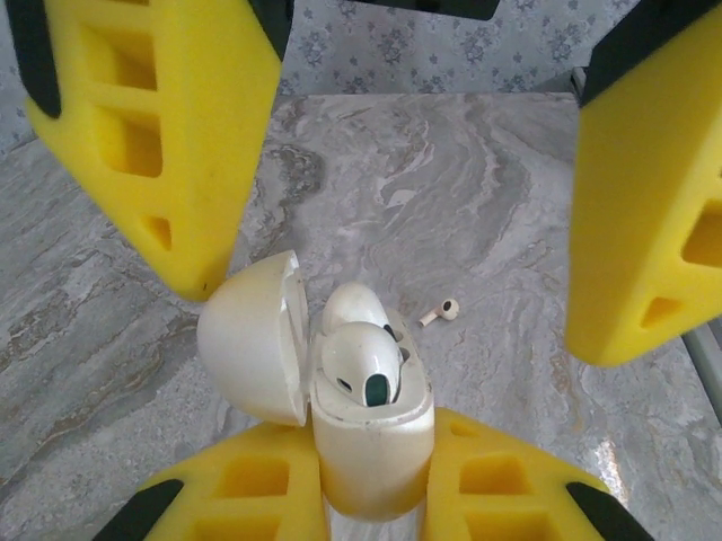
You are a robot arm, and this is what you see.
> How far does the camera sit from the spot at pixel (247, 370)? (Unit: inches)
Approximately 2.5 inches
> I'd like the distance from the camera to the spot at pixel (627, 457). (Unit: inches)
Approximately 9.8 inches
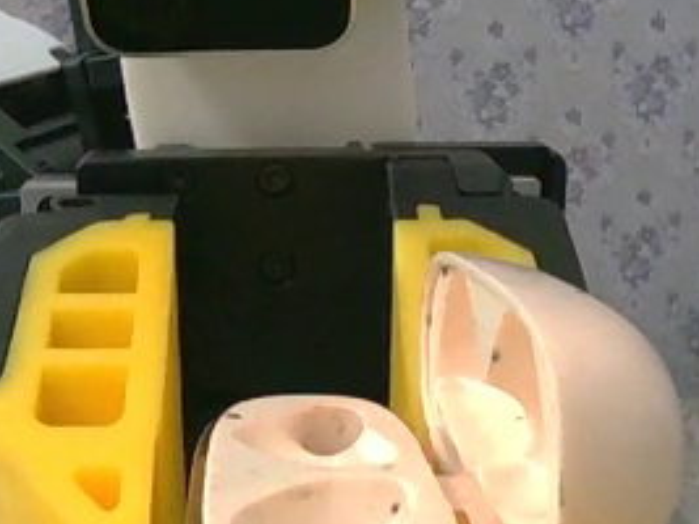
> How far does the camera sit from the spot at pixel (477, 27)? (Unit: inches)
Approximately 27.7 inches
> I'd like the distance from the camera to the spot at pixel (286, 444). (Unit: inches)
Approximately 3.5 inches
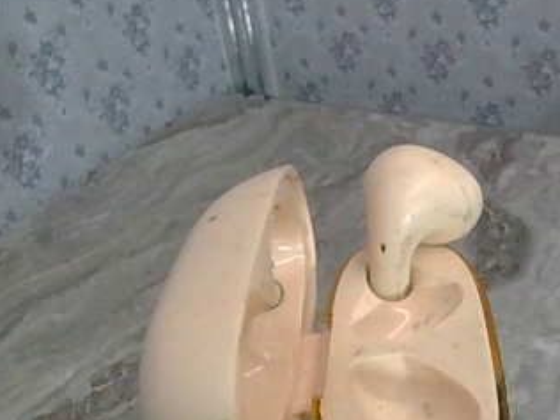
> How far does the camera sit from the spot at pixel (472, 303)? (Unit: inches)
Approximately 3.5 inches
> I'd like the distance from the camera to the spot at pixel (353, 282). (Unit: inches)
Approximately 3.6 inches
